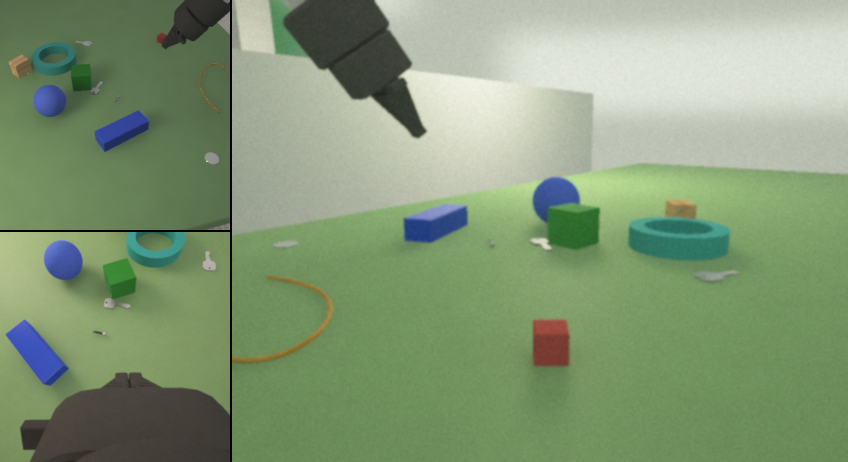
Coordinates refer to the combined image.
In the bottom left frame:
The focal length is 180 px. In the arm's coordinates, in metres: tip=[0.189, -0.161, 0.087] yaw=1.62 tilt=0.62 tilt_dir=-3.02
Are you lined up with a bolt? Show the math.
Bolt: at (100, 333)
Where the gripper would land if lowered vertically: (126, 389)
Error right in the image ≈ -0.039 m
Error up in the image ≈ 0.085 m
Image right, in the arm's axes = (cos(yaw), sin(yaw)) = (cos(1.62), sin(1.62)) = (-0.049, 0.999)
Image up, in the arm's axes = (-sin(yaw), cos(yaw)) = (-0.999, -0.049)
Move = error right × image right + error up × image up = -0.039 × (-0.049, 0.999) + 0.085 × (-0.999, -0.049) = (-0.083, -0.043) m
New position = tip + move = (0.189, -0.161) + (-0.083, -0.043) = (0.106, -0.204) m
Distance to move = √((-0.083)² + (-0.043)²) = 0.093 m
Lined up (within 0.02 m)? 0.093 ≥ 0.02, so no
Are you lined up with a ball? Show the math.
Ball: at (63, 259)
Where the gripper would land if lowered vertically: (126, 389)
Error right in the image ≈ -0.094 m
Error up in the image ≈ 0.193 m
Image right, in the arm's axes = (cos(yaw), sin(yaw)) = (cos(1.62), sin(1.62)) = (-0.049, 0.999)
Image up, in the arm's axes = (-sin(yaw), cos(yaw)) = (-0.999, -0.049)
Move = error right × image right + error up × image up = -0.094 × (-0.049, 0.999) + 0.193 × (-0.999, -0.049) = (-0.188, -0.103) m
New position = tip + move = (0.189, -0.161) + (-0.188, -0.103) = (0.001, -0.264) m
Distance to move = √((-0.188)² + (-0.103)²) = 0.214 m
Lined up (within 0.02 m)? 0.214 ≥ 0.02, so no
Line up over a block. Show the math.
Block: at (37, 352)
Where the gripper would land if lowered vertically: (126, 389)
Error right in the image ≈ -0.127 m
Error up in the image ≈ 0.049 m
Image right, in the arm's axes = (cos(yaw), sin(yaw)) = (cos(1.62), sin(1.62)) = (-0.049, 0.999)
Image up, in the arm's axes = (-sin(yaw), cos(yaw)) = (-0.999, -0.049)
Move = error right × image right + error up × image up = -0.127 × (-0.049, 0.999) + 0.049 × (-0.999, -0.049) = (-0.043, -0.129) m
New position = tip + move = (0.189, -0.161) + (-0.043, -0.129) = (0.146, -0.290) m
Distance to move = √((-0.043)² + (-0.129)²) = 0.136 m
Lined up to begin with (within 0.02 m)? 0.136 ≥ 0.02, so no
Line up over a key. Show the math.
Key: at (114, 304)
Where the gripper would land if lowered vertically: (126, 389)
Error right in the image ≈ -0.016 m
Error up in the image ≈ 0.139 m
Image right, in the arm's axes = (cos(yaw), sin(yaw)) = (cos(1.62), sin(1.62)) = (-0.049, 0.999)
Image up, in the arm's axes = (-sin(yaw), cos(yaw)) = (-0.999, -0.049)
Move = error right × image right + error up × image up = -0.016 × (-0.049, 0.999) + 0.139 × (-0.999, -0.049) = (-0.138, -0.023) m
New position = tip + move = (0.189, -0.161) + (-0.138, -0.023) = (0.051, -0.184) m
Distance to move = √((-0.138)² + (-0.023)²) = 0.140 m
Lined up to begin with (within 0.02 m)? 0.140 ≥ 0.02, so no
